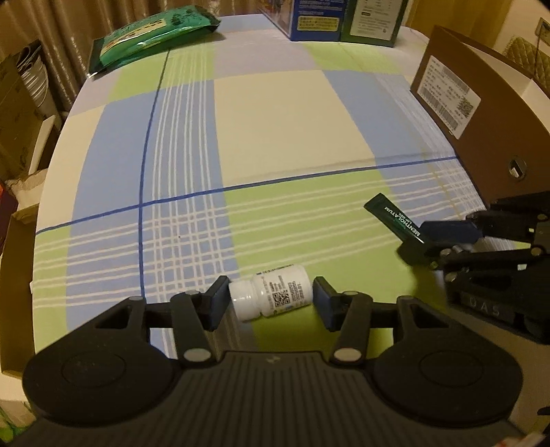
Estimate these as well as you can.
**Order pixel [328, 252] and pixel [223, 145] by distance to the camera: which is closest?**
pixel [328, 252]

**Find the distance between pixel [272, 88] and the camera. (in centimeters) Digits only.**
27.2

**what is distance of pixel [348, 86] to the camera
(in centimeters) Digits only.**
28.7

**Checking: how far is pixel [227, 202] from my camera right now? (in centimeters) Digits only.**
19.8

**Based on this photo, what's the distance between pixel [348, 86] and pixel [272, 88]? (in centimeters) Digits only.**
10.0

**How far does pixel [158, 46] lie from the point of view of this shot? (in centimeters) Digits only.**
30.8

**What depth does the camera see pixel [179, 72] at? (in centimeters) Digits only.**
28.6

